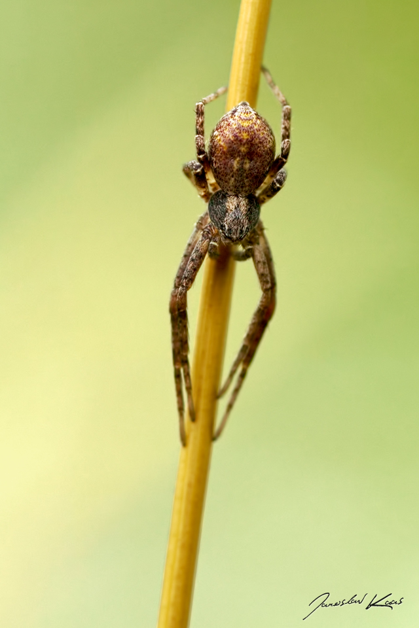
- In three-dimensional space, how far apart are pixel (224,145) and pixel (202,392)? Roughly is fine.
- 1 cm
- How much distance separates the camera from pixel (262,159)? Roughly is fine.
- 4 cm
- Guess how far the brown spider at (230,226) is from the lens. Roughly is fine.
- 4 cm
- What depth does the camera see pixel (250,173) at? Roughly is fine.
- 4 cm
